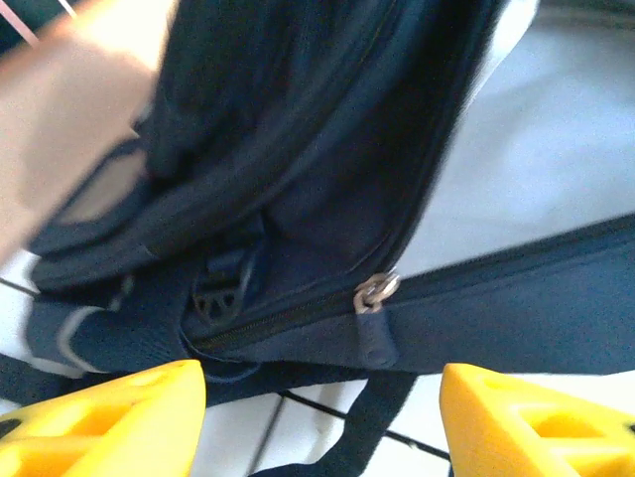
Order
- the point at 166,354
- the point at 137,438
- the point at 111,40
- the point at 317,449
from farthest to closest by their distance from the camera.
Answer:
the point at 111,40, the point at 317,449, the point at 166,354, the point at 137,438

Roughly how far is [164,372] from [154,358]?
0.12 meters

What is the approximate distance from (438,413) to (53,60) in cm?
47.8

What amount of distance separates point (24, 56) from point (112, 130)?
0.11 m

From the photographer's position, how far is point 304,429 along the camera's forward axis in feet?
0.73

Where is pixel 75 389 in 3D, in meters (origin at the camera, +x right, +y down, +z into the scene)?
(-0.164, 0.101, 0.265)

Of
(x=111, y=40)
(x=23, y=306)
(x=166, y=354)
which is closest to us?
(x=166, y=354)

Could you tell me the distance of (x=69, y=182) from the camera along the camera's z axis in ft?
1.42

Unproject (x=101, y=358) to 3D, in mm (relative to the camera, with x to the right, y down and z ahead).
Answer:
(-112, 61, 203)

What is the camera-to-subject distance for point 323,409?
0.749 ft

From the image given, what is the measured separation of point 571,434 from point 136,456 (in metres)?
0.07

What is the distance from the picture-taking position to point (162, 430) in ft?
0.23

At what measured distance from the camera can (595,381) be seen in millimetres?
208

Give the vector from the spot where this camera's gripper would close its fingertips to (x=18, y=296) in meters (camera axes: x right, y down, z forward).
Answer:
(-0.256, 0.014, 0.239)

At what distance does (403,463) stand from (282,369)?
0.08 m

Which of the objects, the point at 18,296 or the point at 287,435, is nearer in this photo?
the point at 287,435

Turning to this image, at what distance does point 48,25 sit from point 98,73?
63 mm

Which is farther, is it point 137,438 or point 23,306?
point 23,306

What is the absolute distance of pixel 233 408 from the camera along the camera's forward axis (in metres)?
0.24

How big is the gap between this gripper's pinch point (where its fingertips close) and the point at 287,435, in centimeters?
15.2

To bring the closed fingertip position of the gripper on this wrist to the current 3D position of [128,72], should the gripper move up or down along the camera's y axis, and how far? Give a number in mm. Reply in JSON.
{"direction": "up", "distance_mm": 240}

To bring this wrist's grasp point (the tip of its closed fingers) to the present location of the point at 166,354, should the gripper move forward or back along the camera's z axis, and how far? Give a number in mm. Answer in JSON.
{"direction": "forward", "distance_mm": 100}

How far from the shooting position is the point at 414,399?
222 millimetres

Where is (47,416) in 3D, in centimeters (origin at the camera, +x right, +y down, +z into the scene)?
(-4.5, 3.0, 6.5)

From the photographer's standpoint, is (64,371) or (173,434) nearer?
(173,434)

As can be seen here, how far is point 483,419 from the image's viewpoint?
0.07 meters

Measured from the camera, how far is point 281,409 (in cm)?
23.3
